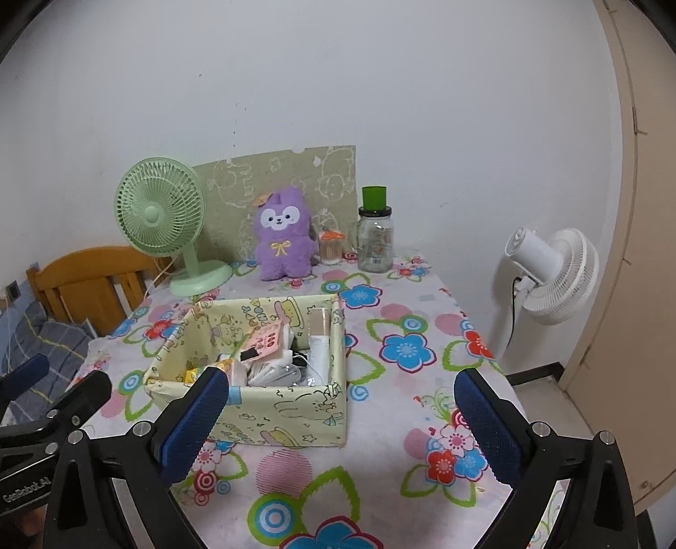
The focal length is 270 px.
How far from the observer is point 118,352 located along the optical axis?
374 mm

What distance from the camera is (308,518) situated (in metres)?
0.166

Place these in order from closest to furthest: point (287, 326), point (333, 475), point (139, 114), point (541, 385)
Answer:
point (333, 475) < point (287, 326) < point (139, 114) < point (541, 385)

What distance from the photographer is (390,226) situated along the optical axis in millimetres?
570

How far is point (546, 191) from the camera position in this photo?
65.5 cm

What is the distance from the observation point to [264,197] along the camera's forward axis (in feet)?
2.080

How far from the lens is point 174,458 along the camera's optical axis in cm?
5.6

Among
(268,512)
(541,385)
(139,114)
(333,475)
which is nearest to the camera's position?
(268,512)

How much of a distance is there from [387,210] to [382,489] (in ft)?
1.605

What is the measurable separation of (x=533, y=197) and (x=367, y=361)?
740 millimetres

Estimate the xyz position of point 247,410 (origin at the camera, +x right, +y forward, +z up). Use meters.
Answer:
(-0.078, 0.205, -0.115)

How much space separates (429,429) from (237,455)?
20.6 centimetres

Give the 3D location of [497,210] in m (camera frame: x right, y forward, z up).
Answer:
(0.463, 0.686, 0.193)

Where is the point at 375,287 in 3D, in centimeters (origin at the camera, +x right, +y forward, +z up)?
(7.3, 53.7, -2.6)

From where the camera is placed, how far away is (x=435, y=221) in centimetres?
70.1

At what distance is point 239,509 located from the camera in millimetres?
170

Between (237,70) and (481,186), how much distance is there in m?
0.712

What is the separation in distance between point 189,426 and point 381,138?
680 millimetres

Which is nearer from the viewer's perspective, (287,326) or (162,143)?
(287,326)

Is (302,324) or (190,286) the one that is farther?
(190,286)

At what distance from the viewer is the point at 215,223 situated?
681 millimetres

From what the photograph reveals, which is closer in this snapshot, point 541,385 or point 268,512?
point 268,512

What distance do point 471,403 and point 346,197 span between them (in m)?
0.633
